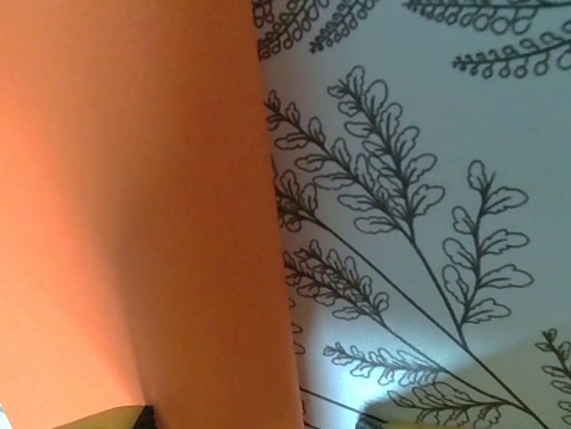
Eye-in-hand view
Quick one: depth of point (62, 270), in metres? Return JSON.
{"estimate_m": 0.095}
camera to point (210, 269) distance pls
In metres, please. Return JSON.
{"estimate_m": 0.077}
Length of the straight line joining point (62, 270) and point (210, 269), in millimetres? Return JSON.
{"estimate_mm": 34}
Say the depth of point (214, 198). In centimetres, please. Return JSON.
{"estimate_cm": 7.3}
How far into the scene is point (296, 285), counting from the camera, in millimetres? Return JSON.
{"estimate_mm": 81}
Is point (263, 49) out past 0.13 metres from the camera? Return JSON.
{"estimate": false}
